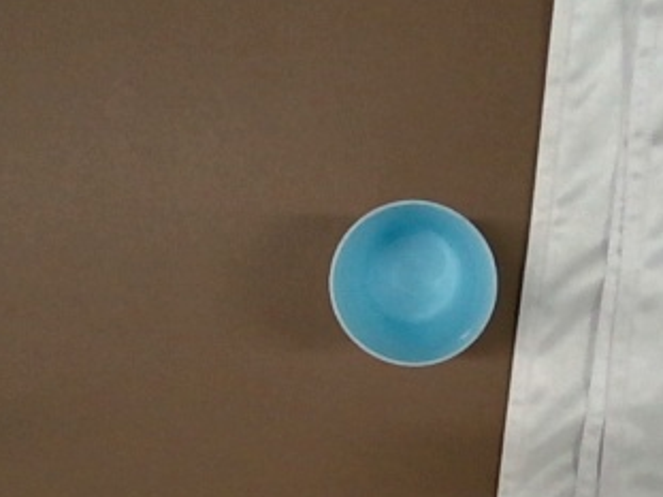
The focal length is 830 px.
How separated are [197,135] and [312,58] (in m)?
0.076

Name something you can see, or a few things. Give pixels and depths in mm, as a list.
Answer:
- cup (412, 282): 457 mm

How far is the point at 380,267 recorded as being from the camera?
45.9 centimetres

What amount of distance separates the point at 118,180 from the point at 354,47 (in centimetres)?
14.9

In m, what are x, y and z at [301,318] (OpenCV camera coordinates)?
(-0.016, 0.040, 0.466)

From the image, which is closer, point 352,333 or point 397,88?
point 352,333

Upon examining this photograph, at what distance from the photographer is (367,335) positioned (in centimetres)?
41.2

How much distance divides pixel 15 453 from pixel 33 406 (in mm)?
30

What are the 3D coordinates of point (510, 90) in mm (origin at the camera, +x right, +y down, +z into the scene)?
(97, -85, 454)

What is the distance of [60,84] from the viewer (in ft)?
1.563

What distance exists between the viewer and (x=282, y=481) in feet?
1.536

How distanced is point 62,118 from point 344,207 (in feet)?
0.534

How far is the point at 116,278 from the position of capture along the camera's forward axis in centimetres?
47.6

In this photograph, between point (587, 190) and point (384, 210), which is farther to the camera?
point (587, 190)

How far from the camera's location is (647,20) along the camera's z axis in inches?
17.40

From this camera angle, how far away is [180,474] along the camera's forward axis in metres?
0.473

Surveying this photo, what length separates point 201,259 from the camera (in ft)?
1.545

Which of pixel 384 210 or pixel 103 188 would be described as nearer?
pixel 384 210
